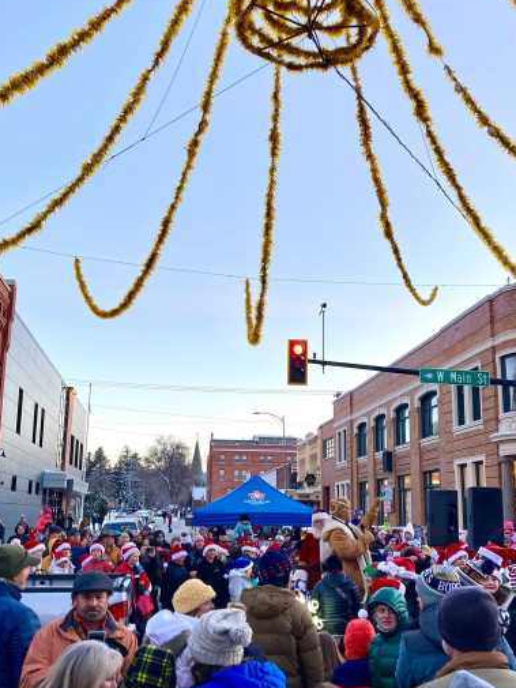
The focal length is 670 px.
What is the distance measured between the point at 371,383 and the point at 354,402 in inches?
136

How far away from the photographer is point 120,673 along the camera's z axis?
3402mm

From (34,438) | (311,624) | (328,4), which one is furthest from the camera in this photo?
(34,438)

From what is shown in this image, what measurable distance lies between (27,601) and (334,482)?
45.7m

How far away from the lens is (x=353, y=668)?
15.0 ft

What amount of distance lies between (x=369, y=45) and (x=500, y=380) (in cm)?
1286

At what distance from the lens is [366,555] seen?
29.1 feet

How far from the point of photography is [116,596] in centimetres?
602

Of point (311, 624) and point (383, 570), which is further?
point (383, 570)

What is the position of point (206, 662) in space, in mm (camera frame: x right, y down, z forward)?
(-236, 1456, 3003)

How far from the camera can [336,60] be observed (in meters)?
4.04

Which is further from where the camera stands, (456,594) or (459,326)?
(459,326)

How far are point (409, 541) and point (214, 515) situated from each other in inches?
193

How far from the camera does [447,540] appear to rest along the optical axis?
13700 mm

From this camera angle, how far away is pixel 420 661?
379 cm

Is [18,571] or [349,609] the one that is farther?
[349,609]

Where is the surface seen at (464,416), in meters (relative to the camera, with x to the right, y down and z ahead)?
(9.30, 3.25, 29.71)

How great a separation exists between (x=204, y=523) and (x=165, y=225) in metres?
14.0

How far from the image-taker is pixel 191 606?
4.62 m

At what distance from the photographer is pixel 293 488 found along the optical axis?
70676 millimetres

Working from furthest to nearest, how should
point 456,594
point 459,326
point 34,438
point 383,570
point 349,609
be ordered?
point 34,438
point 459,326
point 383,570
point 349,609
point 456,594

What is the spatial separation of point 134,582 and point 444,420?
2437cm

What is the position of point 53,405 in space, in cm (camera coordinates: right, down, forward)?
(-1371, 414, 4500)
